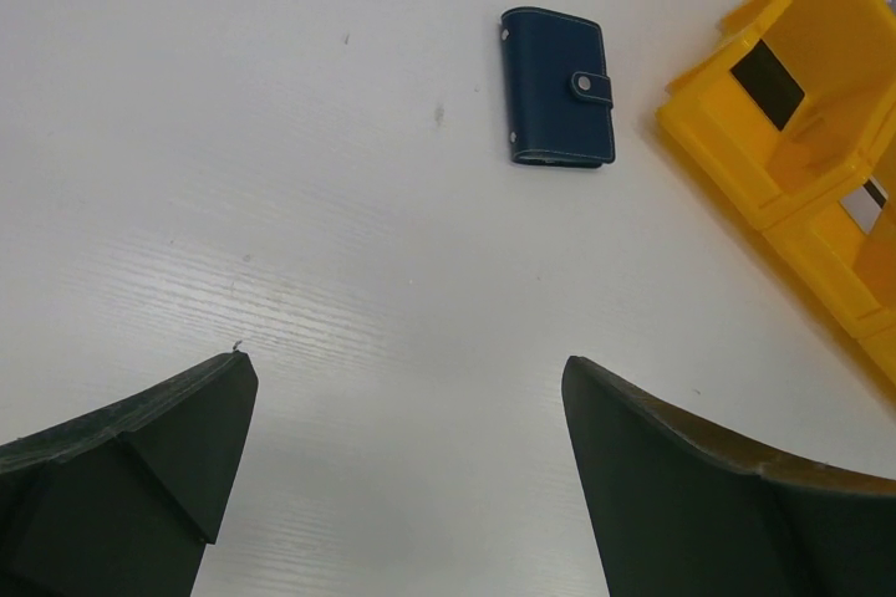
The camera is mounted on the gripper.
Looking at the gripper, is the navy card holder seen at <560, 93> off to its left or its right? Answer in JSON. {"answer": "right"}
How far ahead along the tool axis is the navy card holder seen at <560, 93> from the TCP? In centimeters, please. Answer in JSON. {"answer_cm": 25.7}
